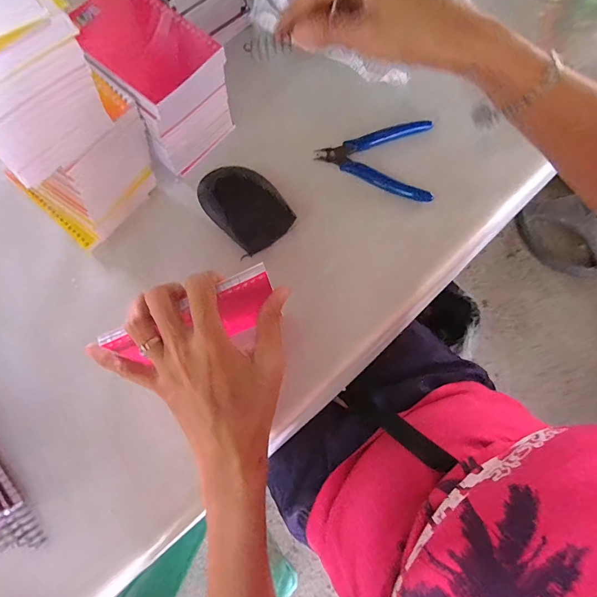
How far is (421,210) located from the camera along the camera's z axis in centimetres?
36.5

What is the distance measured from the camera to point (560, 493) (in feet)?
0.730

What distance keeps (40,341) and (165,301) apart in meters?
0.176

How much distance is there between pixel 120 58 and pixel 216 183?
0.122 m

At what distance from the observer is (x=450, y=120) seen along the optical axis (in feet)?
1.249

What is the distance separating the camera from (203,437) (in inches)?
9.84

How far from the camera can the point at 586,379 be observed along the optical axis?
3.369 feet

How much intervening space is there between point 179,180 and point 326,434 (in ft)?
1.108

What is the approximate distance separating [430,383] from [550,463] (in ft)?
0.743

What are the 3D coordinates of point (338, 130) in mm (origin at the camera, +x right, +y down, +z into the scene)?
(41, -170, 384)

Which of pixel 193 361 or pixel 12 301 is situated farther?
pixel 12 301

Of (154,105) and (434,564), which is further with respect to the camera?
(154,105)

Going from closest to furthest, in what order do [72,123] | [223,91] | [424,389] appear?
[72,123], [223,91], [424,389]

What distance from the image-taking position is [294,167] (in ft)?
1.240

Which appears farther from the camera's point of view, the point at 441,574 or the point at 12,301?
the point at 12,301

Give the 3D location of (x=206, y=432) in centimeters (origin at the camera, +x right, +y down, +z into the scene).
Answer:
(-6.2, 9.0, 25.0)

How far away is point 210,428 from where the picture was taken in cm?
24.8

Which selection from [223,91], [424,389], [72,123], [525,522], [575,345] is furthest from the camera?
[575,345]

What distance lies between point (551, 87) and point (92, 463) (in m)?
0.442

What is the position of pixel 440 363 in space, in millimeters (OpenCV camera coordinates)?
(185, 85, 485)

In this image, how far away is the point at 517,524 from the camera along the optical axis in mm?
230

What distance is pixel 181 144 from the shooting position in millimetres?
351

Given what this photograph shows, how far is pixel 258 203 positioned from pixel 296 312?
105 millimetres
